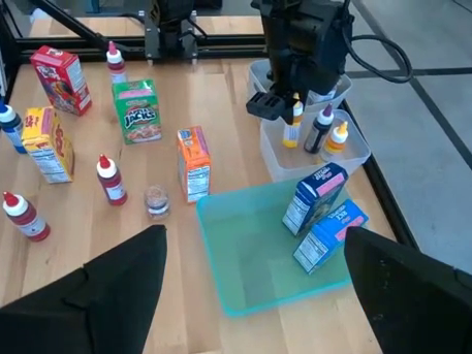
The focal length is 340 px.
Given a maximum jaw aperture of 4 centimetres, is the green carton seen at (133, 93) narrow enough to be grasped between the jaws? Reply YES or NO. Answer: NO
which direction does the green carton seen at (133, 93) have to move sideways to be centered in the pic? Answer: right
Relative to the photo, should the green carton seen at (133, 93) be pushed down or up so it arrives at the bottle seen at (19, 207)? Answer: down
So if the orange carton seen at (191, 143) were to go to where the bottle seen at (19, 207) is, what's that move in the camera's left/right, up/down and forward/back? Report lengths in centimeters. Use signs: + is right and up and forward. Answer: -23.8, -9.5, -4.9
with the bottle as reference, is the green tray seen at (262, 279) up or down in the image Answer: down
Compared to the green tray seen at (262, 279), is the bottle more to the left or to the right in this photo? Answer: left
